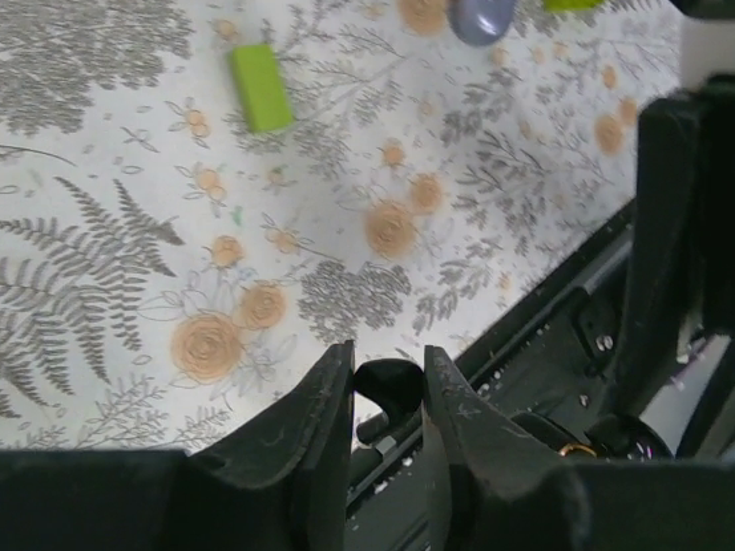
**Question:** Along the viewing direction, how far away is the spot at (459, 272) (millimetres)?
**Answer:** 430 millimetres

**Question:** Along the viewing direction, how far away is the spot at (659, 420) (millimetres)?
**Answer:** 536 millimetres

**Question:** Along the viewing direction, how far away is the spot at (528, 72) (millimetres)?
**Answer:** 476 millimetres

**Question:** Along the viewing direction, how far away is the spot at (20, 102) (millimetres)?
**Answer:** 299 millimetres

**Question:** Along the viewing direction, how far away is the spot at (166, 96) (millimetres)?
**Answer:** 334 millimetres

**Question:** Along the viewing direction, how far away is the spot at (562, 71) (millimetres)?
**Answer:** 497 millimetres

